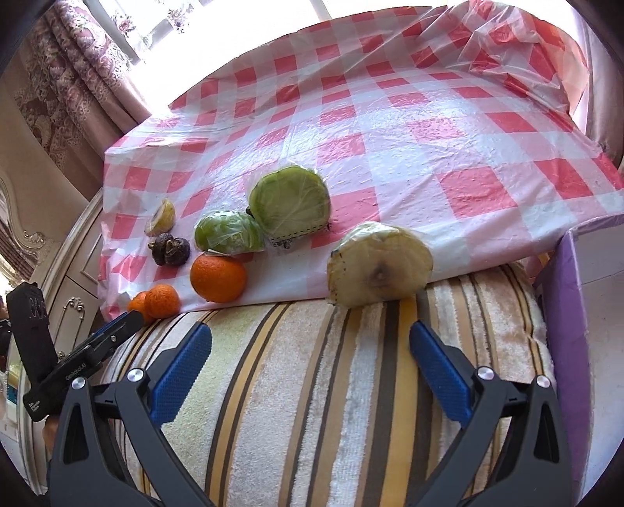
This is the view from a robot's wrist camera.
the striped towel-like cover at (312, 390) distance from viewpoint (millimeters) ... 105
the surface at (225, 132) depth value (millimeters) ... 498
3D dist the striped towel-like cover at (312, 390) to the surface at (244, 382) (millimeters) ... 40
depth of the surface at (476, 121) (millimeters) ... 202
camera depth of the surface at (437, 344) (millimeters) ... 86
